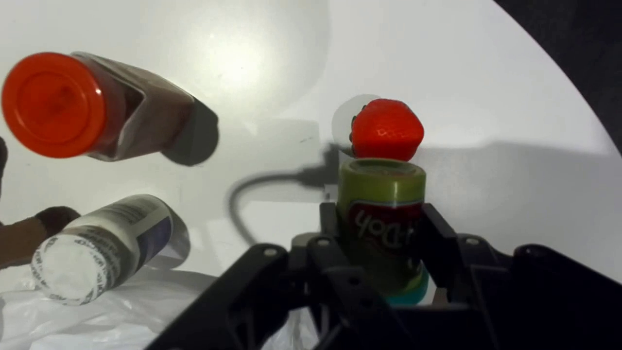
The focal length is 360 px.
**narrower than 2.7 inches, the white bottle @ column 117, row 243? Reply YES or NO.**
YES

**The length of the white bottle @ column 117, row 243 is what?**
3.6 inches

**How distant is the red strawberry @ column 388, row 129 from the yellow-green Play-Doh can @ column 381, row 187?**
3.1 inches

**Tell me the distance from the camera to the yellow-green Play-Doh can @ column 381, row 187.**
5.6 inches

